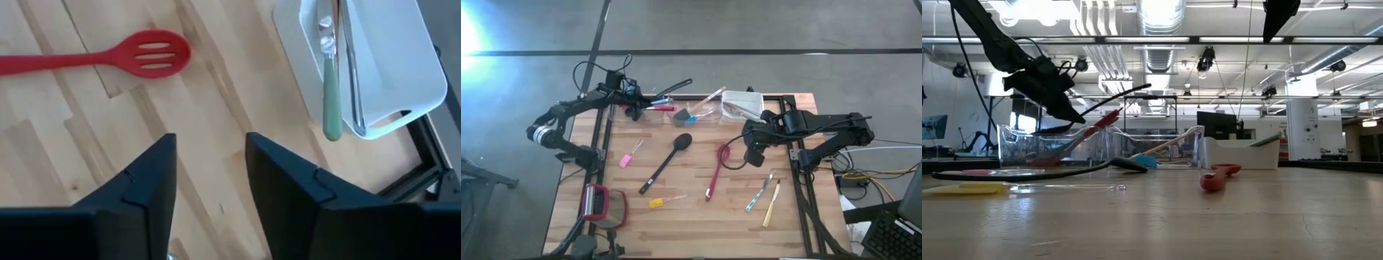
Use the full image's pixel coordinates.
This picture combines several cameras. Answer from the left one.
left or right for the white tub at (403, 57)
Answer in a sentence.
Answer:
The answer is right.
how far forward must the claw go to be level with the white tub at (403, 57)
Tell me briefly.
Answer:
About 26.2cm along the axis.
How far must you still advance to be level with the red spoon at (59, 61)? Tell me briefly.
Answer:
Around 21.0cm forward.
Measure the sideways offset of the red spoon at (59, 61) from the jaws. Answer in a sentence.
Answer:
My estimate is 15.3cm left.
